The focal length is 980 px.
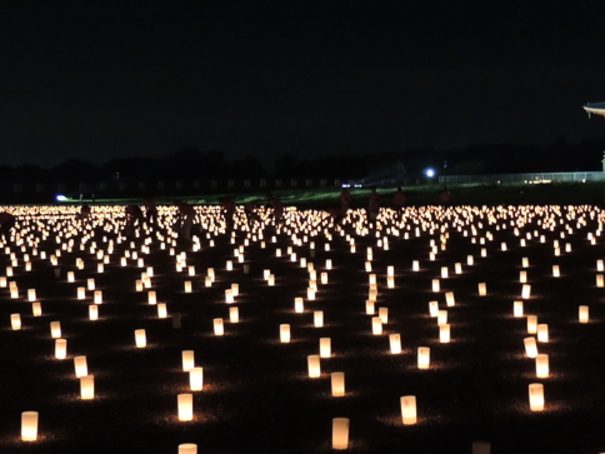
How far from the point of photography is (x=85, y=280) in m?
16.4

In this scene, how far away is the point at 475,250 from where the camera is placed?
1902 centimetres

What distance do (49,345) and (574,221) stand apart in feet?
61.7

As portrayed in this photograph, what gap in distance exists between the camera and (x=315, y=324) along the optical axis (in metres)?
11.1

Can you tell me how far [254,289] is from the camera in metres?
14.7

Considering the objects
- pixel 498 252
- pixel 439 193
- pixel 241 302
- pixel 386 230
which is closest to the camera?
pixel 241 302

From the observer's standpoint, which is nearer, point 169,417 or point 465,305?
point 169,417

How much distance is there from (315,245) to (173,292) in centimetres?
714

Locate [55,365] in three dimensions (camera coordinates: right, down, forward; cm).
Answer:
(-228, 129, 952)

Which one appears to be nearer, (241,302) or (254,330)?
(254,330)

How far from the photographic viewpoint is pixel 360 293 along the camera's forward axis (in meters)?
13.8

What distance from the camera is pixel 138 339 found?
33.9ft

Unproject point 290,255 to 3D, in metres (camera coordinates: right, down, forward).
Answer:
(-0.22, 0.56, 19.38)

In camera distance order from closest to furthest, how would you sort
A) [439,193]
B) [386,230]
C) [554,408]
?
[554,408] < [386,230] < [439,193]

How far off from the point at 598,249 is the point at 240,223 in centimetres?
1441

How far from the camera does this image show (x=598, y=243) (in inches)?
774

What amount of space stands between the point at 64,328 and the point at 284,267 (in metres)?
6.33

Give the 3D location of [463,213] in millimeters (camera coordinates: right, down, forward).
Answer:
(5321, -453, 32138)

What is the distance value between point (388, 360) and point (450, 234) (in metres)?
14.3

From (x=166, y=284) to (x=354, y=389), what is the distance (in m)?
8.21

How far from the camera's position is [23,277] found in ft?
57.4

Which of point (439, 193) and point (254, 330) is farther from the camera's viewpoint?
point (439, 193)

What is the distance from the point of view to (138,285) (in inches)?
605
